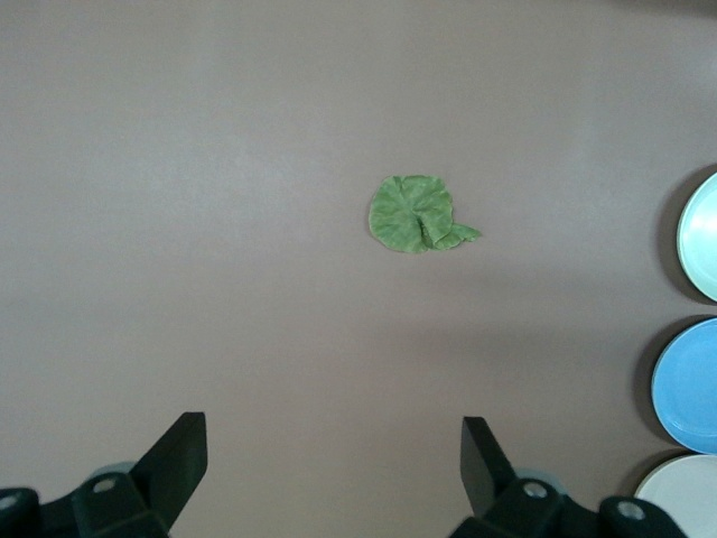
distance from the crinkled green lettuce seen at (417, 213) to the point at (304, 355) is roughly twenty-five centimetres
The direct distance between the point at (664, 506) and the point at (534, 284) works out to thirty-eight centimetres.
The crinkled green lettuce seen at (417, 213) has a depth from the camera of fifty-nine centimetres.
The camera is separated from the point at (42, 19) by fifty-seven centimetres.
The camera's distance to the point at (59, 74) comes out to fifty-eight centimetres.
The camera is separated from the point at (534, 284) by sixty centimetres.
